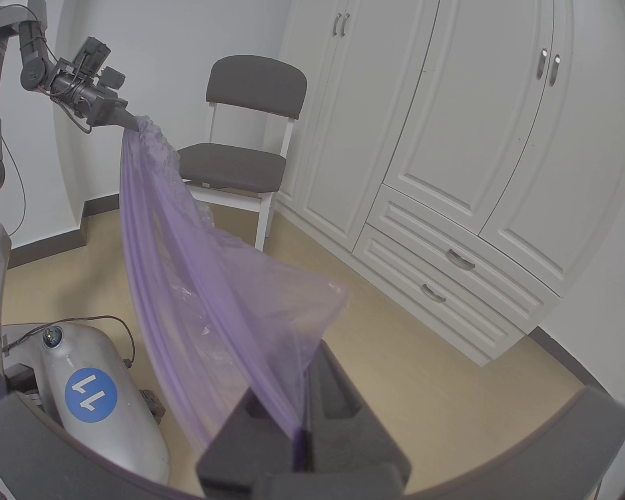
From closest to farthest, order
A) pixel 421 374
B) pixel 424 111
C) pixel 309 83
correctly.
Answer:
pixel 424 111 < pixel 421 374 < pixel 309 83

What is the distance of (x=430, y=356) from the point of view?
0.72 metres

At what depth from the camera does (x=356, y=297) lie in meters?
0.89

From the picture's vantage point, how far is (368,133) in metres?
0.73

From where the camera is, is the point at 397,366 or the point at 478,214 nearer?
the point at 478,214

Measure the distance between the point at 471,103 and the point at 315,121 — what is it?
25.90 inches

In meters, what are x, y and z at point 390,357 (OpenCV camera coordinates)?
(0.281, 0.387, 0.684)

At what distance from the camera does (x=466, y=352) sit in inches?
28.50

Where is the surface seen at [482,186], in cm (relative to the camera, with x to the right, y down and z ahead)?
(54.9, -19.1, 53.9)

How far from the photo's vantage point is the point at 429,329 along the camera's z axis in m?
0.82

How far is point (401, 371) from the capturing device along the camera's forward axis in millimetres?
647

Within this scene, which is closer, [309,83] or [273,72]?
[273,72]

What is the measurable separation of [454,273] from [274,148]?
1087 mm

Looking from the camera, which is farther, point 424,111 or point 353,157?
point 353,157

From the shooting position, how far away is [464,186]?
1.896ft

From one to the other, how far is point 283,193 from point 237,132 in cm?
45.9

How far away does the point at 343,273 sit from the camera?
98.9 centimetres

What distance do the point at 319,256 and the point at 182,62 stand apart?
122.0 cm

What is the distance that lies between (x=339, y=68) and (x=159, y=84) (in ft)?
2.85

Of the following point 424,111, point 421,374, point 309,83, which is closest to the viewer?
point 424,111

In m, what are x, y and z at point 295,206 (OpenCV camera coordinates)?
(-0.092, -0.246, 1.140)

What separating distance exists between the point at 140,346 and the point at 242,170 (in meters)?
0.61

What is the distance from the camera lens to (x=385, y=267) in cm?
88.8
